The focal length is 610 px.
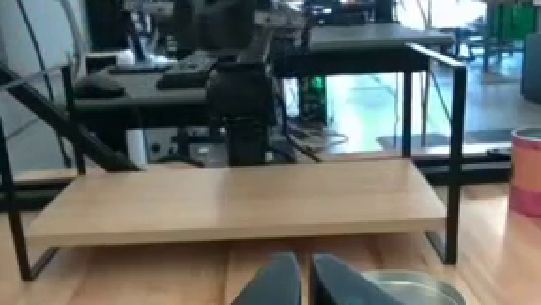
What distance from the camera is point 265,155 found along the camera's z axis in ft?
2.523

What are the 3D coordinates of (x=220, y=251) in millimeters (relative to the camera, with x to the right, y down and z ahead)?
(-51, 99, 608)

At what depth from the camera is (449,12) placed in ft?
16.221

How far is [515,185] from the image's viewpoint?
0.687m

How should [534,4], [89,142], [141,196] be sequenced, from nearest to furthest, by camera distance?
[141,196]
[89,142]
[534,4]

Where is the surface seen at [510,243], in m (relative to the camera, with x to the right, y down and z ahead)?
(0.233, 0.090, 0.599)

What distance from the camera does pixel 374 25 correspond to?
145.2 cm

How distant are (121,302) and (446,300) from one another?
304 millimetres

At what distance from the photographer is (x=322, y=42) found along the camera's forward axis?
3.714 ft

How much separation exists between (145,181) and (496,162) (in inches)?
17.69

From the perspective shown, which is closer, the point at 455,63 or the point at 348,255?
the point at 455,63

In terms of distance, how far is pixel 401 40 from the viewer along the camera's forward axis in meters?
1.122

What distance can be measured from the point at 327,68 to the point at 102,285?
68.0 cm

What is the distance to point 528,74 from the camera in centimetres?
515.6

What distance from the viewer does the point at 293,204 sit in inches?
23.55

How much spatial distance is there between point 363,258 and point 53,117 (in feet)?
1.321

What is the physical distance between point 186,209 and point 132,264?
7.5 cm

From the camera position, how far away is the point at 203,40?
541 millimetres

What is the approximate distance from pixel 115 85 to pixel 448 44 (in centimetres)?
62.9

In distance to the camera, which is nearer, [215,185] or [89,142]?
[215,185]

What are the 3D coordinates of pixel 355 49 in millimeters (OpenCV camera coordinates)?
(152, -183, 1111)

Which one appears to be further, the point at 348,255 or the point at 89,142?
the point at 89,142

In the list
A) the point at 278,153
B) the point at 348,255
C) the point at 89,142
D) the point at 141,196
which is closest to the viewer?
the point at 348,255
